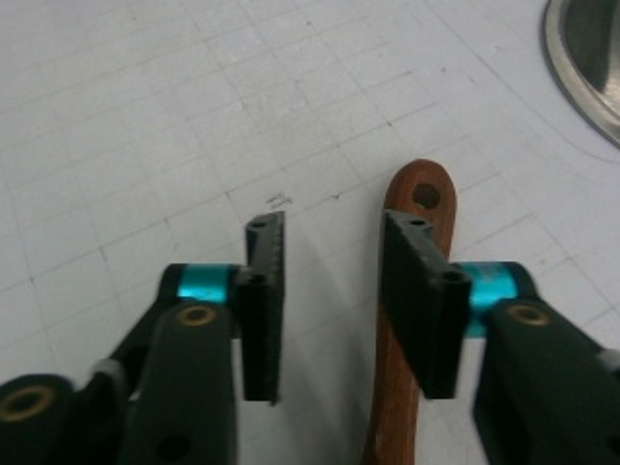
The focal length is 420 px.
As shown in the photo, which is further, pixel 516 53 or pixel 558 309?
pixel 516 53

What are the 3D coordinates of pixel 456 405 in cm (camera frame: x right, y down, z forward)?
(4.3, 5.1, 12.6)

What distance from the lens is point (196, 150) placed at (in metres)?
0.162

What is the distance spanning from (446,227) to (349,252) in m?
0.032

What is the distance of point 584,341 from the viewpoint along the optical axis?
0.063m

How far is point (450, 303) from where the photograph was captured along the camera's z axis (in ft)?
0.230

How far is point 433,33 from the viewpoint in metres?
0.194

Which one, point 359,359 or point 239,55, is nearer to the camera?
point 359,359

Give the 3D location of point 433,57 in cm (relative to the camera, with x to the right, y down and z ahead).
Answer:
(5.4, -7.7, 18.7)

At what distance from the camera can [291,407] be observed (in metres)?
0.124

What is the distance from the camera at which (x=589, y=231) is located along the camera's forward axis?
0.501 ft

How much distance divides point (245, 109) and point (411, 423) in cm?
12.8

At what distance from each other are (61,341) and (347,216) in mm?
103

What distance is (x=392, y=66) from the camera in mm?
184

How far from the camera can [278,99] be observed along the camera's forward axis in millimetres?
174

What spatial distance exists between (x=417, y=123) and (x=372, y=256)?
0.203ft
